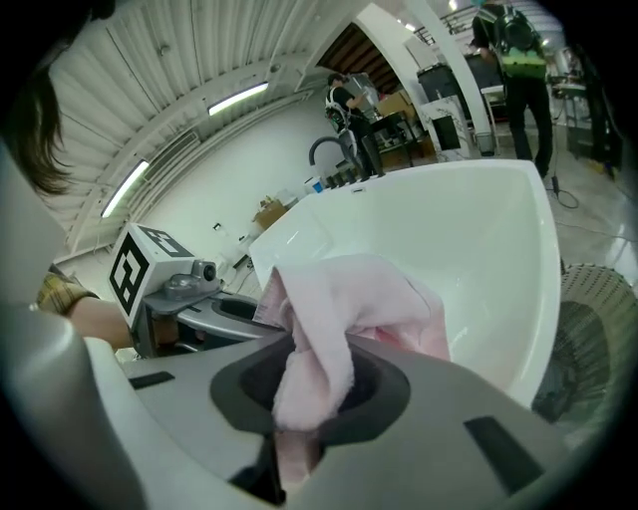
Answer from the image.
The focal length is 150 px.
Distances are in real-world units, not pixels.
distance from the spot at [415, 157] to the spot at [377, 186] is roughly 8.1ft
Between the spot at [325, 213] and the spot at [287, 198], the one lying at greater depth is the spot at [287, 198].
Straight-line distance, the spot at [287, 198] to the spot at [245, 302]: 12.3ft.
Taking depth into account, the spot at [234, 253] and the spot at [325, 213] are 10.1ft apart.
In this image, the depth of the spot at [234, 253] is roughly 11.3ft.
